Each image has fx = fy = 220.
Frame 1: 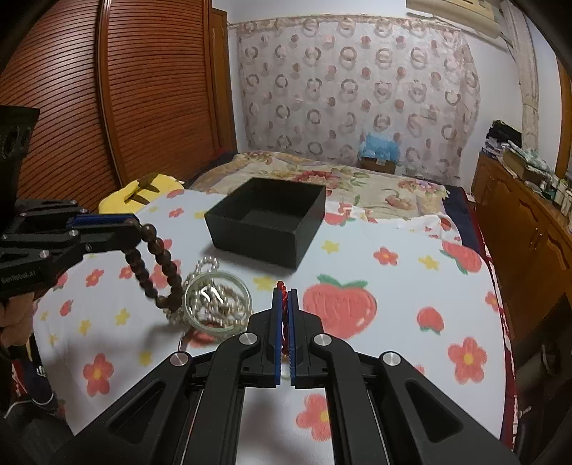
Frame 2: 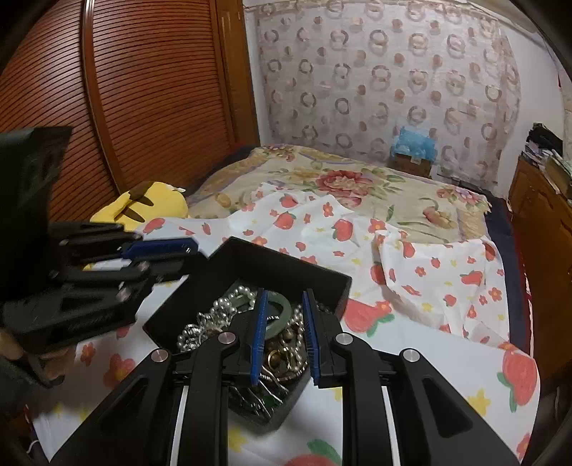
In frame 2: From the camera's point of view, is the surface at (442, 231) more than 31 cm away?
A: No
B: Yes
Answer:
B
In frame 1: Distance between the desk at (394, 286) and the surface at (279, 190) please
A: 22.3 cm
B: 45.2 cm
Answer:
A
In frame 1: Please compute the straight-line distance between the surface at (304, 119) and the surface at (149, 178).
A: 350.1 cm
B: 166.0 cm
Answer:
B
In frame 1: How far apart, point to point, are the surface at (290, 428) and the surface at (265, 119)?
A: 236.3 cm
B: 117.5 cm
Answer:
A
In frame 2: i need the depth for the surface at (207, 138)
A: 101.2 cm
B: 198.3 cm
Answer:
A
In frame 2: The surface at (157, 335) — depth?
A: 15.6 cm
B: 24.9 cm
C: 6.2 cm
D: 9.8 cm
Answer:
A
